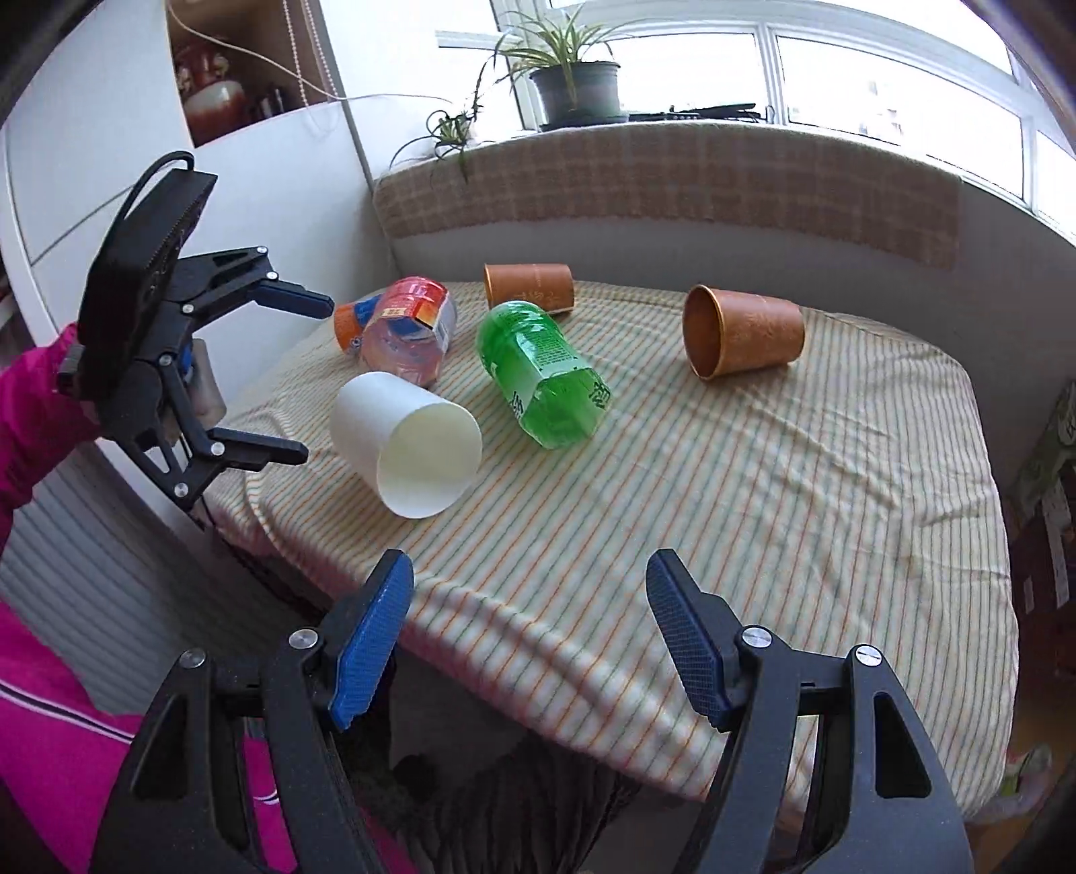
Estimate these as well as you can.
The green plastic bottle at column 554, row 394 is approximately 5.3 centimeters in width.
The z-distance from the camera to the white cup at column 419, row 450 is 23.1 centimeters.
